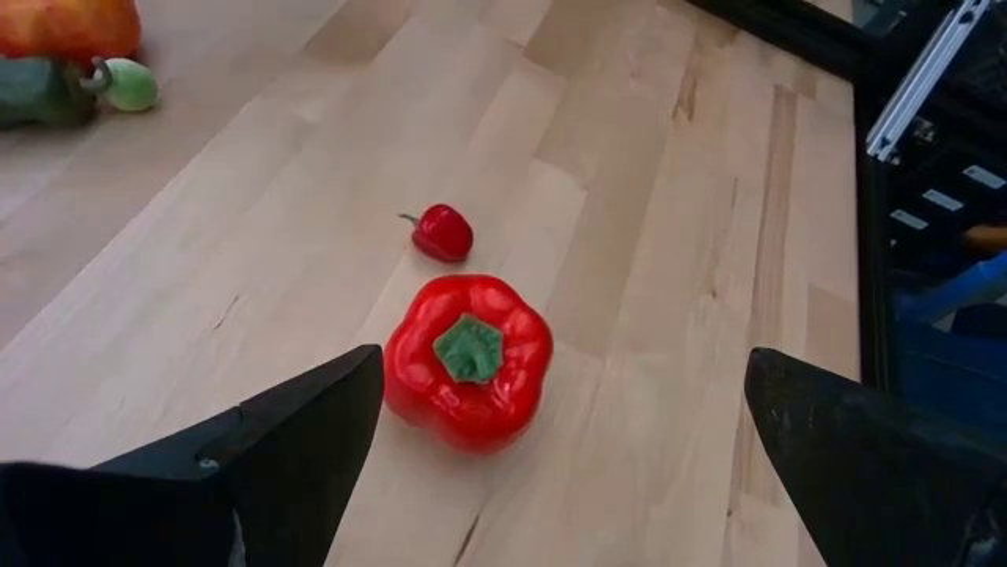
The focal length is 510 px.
How wide is the red pepper @ (x=468, y=358) where the fingers would close on it in m?
~0.067 m.
Give me the range from the camera to the red pepper @ (x=468, y=358). Give it in m.
~0.212 m.
